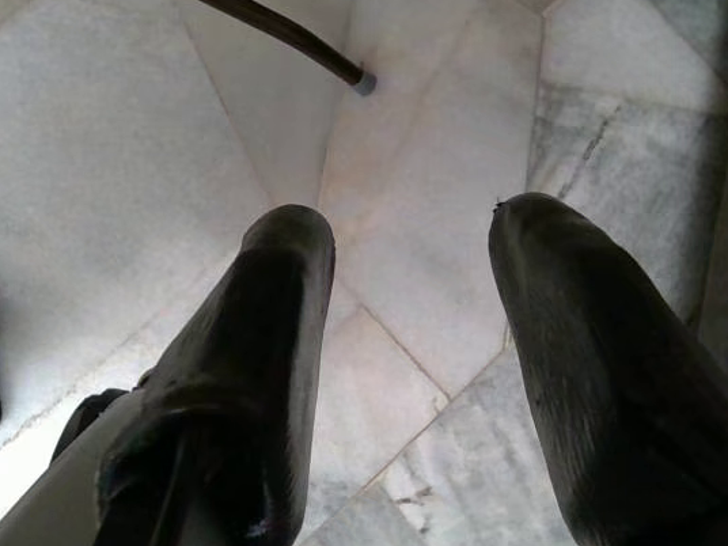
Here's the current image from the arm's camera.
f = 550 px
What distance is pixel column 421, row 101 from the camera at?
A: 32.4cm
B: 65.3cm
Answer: B
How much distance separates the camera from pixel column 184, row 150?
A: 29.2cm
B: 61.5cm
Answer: B
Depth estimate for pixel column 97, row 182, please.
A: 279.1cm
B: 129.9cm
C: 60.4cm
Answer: C
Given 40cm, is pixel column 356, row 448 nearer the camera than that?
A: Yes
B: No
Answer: B
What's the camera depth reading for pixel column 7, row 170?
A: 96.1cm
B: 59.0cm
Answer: B
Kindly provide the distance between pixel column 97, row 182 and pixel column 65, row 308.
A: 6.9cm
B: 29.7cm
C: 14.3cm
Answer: C
